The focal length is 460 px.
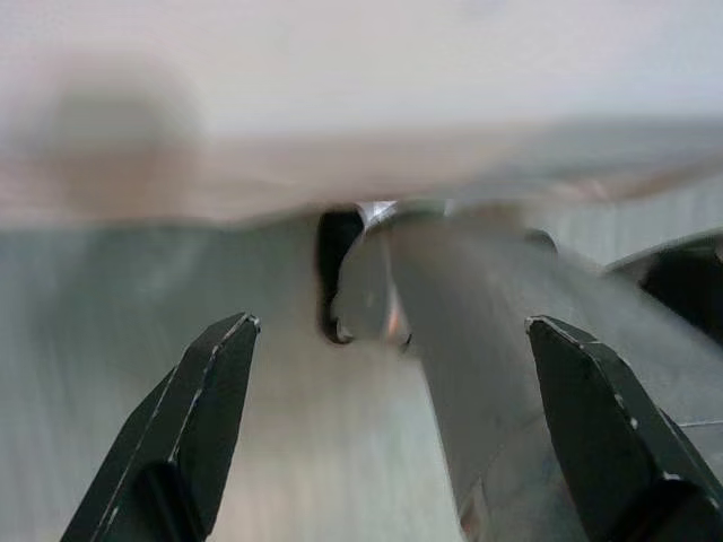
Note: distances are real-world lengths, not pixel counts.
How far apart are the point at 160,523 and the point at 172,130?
0.476ft

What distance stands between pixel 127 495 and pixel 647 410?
80mm

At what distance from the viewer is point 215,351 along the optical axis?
8.2cm

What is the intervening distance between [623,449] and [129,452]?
0.075 meters

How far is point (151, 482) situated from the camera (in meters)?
0.066

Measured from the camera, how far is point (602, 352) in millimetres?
87

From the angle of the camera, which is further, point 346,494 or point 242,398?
point 346,494

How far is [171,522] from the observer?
6.9 cm

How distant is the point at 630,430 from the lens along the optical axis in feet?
0.234

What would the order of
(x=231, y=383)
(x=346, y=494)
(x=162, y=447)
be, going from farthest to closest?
(x=346, y=494) > (x=231, y=383) > (x=162, y=447)

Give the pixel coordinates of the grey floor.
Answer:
(137,340)

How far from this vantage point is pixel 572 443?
0.089 meters

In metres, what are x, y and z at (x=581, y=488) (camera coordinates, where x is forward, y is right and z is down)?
(0.085, 0.041, 0.041)

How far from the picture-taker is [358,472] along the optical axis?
0.680 metres

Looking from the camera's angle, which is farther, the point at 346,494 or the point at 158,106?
the point at 346,494

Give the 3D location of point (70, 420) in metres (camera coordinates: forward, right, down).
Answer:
(0.561, -0.358, 0.186)

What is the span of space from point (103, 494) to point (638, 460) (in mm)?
77

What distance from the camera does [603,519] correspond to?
80 millimetres
